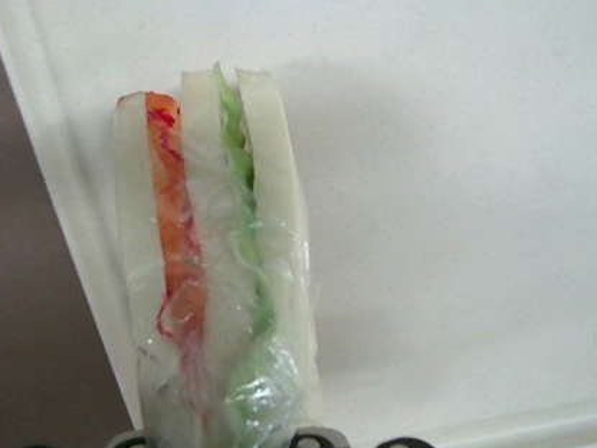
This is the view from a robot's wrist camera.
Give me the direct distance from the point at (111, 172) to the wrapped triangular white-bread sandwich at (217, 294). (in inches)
The 3D distance between the point at (111, 172) and the wrapped triangular white-bread sandwich at (217, 294) comes to 4.5 inches.
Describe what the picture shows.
A sandwich of white bread with an orange-red filling and a green leafy filling, partly covered in clear plastic wrap, lies on a white surface, with dark gripper parts at the bottom edge.
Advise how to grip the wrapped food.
Gently, without squashing it
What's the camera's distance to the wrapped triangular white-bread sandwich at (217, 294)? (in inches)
The photo places the wrapped triangular white-bread sandwich at (217, 294) at a depth of 5.2 inches.
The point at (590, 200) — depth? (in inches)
From the lens, the point at (590, 200) is about 9.1 inches away.
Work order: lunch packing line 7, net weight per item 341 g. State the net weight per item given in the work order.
341 g
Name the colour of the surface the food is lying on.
White
